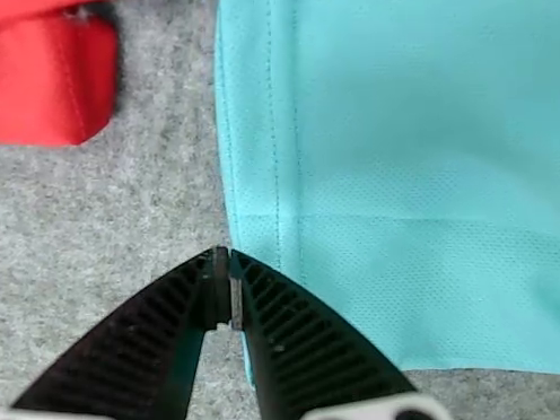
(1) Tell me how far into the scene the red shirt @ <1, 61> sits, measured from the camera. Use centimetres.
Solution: roughly 11.9 centimeters
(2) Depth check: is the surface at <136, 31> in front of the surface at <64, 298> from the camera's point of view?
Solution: yes
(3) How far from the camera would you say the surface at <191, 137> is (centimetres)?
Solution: roughly 15.3 centimeters
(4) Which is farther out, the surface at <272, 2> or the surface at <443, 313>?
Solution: the surface at <443, 313>
